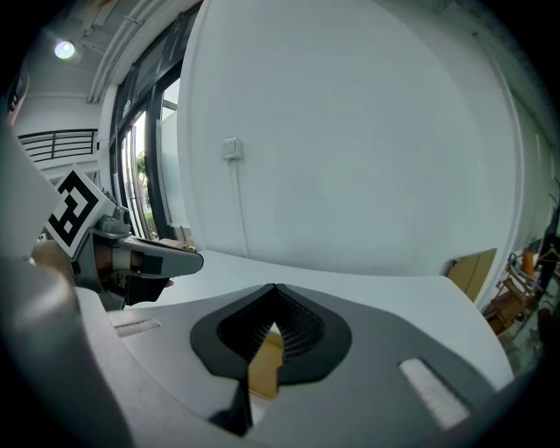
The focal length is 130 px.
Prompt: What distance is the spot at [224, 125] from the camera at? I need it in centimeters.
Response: The spot at [224, 125] sits about 49.6 cm away.

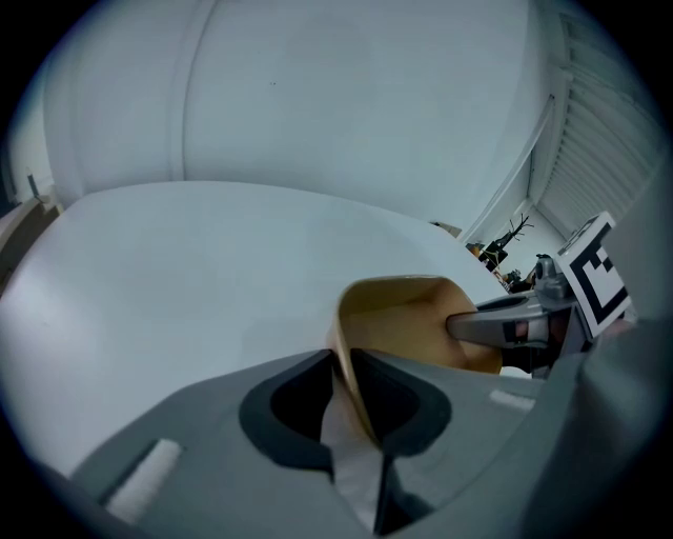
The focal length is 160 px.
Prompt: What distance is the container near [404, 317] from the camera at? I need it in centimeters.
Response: The container near [404, 317] sits about 15.1 cm away.

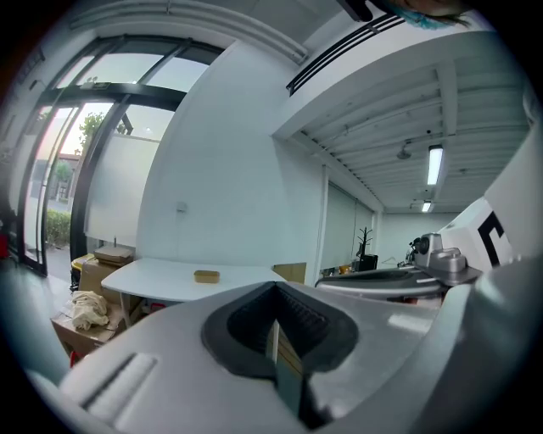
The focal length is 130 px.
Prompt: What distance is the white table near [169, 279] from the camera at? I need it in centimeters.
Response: The white table near [169, 279] sits about 62.2 cm away.

